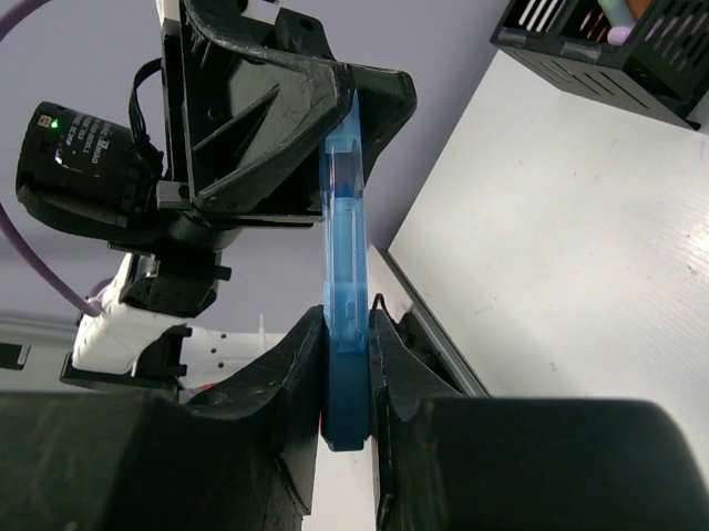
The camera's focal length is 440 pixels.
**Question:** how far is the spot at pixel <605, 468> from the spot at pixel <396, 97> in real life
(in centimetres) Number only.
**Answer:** 11.1

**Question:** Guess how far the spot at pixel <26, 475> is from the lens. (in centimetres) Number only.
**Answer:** 3.1

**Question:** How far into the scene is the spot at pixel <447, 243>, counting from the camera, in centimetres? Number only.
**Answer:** 66.5

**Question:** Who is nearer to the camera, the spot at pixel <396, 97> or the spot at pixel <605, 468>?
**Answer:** spot at pixel <605, 468>

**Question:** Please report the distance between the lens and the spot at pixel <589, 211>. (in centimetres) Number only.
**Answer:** 47.0

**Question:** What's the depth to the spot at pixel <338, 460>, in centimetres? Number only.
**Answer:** 77.2

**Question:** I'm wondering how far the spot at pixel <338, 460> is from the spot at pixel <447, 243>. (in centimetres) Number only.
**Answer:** 43.3

